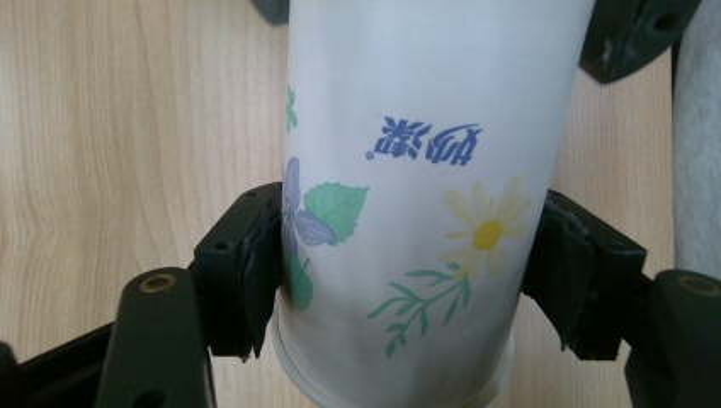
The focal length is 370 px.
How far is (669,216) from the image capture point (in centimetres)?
17.2

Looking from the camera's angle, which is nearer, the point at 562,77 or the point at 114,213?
the point at 562,77

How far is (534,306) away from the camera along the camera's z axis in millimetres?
173

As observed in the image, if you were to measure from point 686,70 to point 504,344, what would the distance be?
0.179 m

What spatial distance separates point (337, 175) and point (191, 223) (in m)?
0.132

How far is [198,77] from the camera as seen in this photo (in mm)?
175

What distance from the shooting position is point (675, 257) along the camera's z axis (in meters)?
0.184

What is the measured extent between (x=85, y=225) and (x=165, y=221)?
0.039m

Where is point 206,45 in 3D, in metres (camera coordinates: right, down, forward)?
(-0.073, -0.076, 0.175)

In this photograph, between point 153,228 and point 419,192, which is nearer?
point 419,192

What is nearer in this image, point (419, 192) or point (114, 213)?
point (419, 192)

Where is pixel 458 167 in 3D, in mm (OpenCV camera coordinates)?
(17, -6, 64)

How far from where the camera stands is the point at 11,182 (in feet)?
0.574

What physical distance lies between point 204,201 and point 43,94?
0.306 feet

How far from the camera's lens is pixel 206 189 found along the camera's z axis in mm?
174

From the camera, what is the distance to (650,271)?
0.564 feet

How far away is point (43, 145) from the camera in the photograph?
17.5 centimetres

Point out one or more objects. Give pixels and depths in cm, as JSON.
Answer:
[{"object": "paper cup", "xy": [417, 189], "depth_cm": 6.5}]
